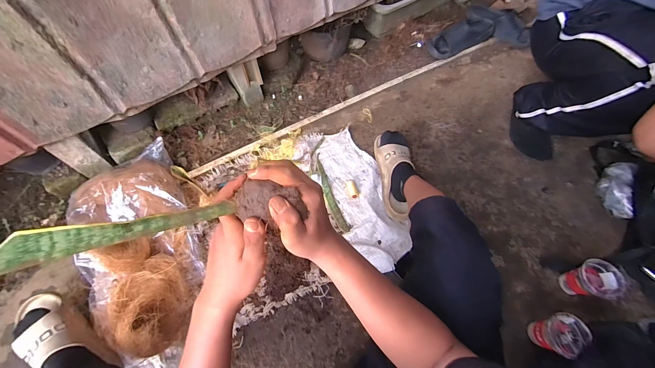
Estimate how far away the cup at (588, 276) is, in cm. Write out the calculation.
Endpoints: (558, 277), (627, 285)
Physical span ≈ 18.3 cm
Span in the image = √((627 - 558)² + (285 - 277)²) = 69 px
Focal length ≈ 280 px
Depth = focal length × physical span / span in the image = 280 × 18.3 / 69 = 74.3 cm
